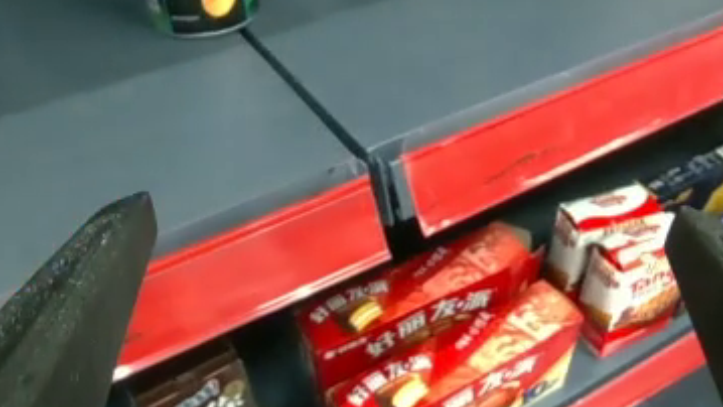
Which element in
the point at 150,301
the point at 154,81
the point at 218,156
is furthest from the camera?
the point at 154,81

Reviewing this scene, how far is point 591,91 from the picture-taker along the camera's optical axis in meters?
0.357

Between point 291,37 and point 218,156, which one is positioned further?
point 291,37

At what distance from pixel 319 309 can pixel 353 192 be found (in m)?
0.335

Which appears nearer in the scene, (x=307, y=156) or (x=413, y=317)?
(x=307, y=156)

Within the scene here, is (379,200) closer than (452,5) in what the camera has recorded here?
Yes

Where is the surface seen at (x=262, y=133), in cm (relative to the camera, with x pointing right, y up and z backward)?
(-4.7, 3.2, -32.3)

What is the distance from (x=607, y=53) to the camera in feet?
1.187

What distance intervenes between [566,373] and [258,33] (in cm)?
46.9

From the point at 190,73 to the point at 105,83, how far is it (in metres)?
0.045

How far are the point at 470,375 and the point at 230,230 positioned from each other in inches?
13.73

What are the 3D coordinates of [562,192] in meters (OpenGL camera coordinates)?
(0.227, 0.011, -0.770)

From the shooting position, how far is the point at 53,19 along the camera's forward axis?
423mm

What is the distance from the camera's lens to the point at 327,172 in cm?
29.9

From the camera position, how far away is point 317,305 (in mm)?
622

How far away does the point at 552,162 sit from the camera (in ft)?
1.154

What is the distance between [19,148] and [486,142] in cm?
22.5

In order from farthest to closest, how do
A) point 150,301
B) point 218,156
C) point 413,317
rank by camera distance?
point 413,317 > point 218,156 > point 150,301

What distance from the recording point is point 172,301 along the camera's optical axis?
271mm

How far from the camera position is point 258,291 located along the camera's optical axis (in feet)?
0.947

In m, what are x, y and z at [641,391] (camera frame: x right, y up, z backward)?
(0.293, -0.198, -0.696)

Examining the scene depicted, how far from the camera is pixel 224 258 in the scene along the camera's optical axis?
0.277 m

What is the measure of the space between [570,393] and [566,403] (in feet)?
0.040
